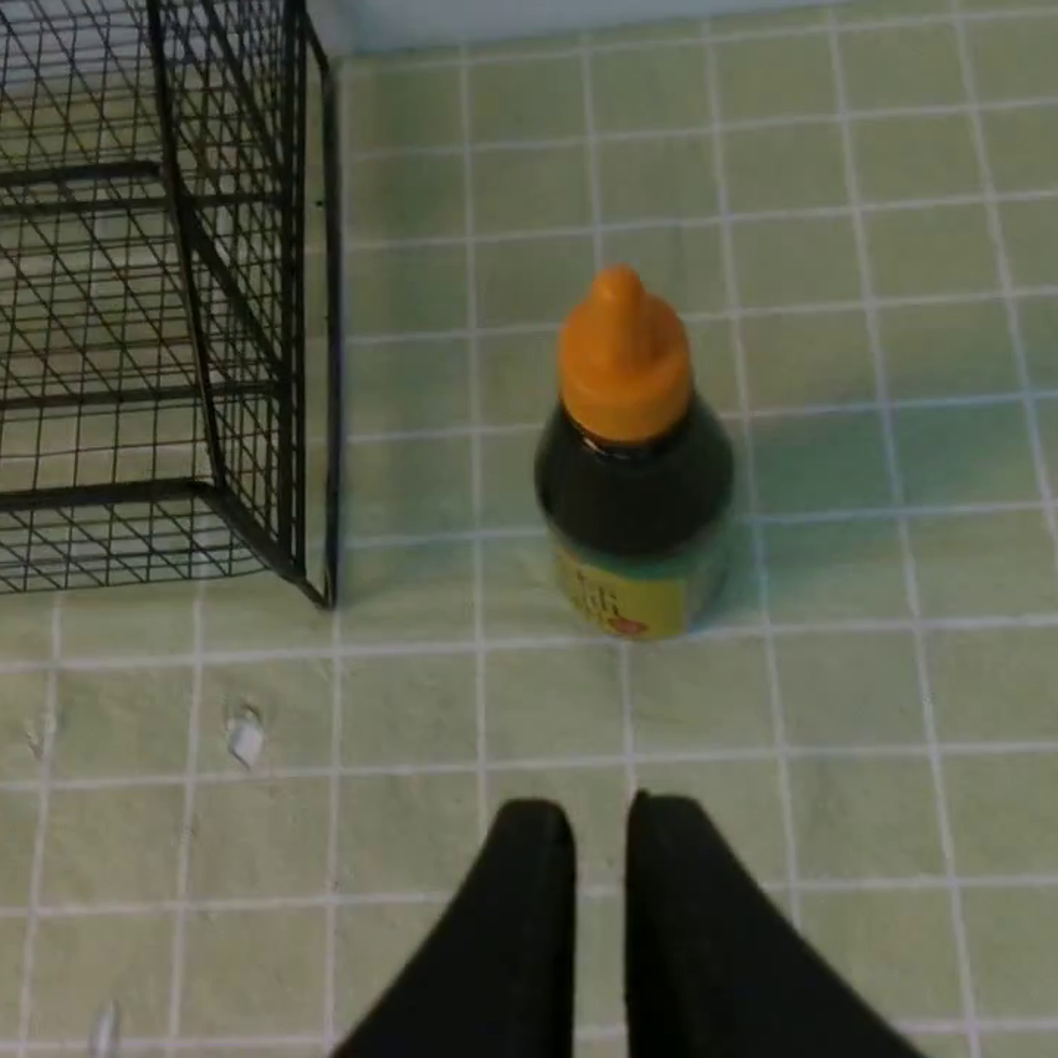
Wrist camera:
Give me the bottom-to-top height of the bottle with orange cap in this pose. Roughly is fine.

Roughly 175 millimeters.

